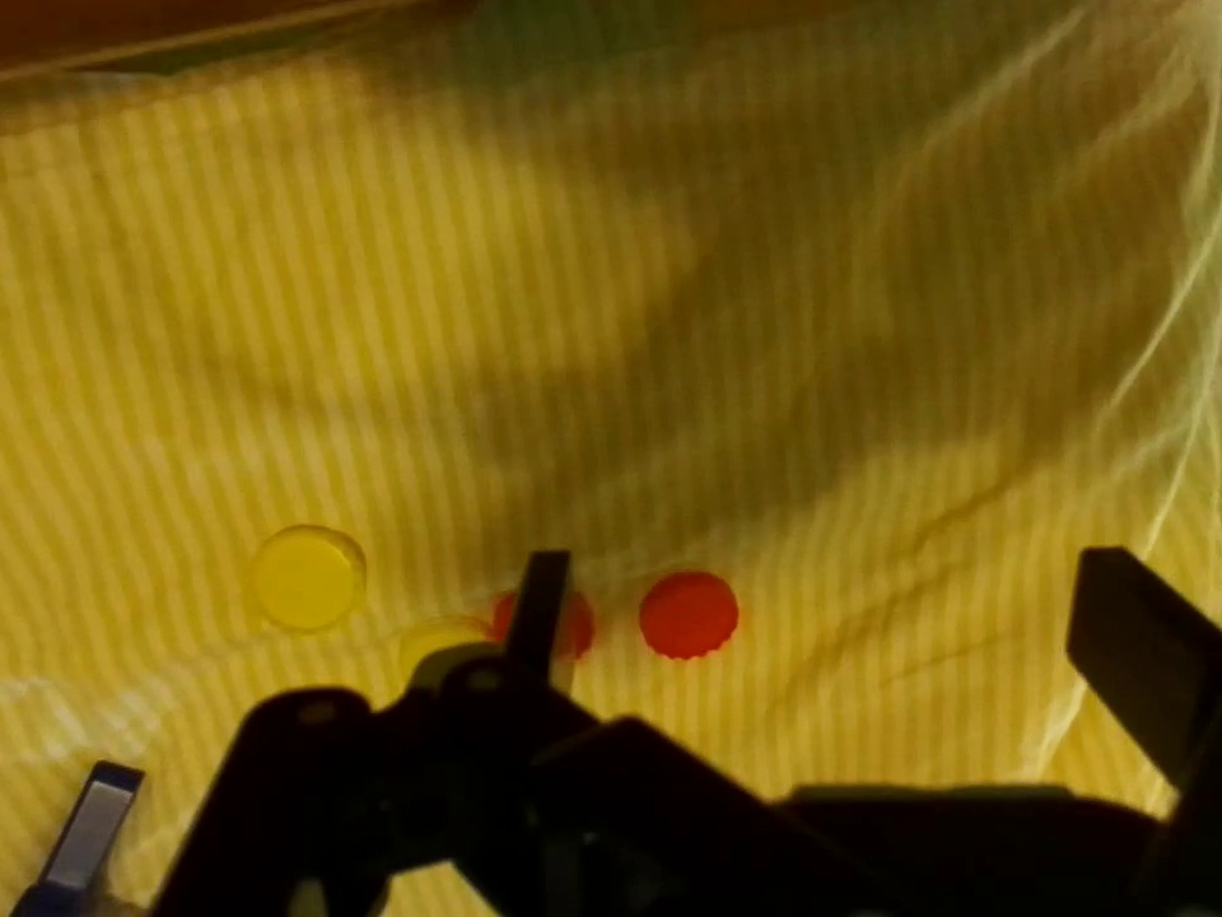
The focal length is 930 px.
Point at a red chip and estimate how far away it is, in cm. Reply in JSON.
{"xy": [691, 609], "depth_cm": 29.4}
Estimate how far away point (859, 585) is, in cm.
29.2
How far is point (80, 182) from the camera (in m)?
0.241
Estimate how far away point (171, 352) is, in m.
0.257
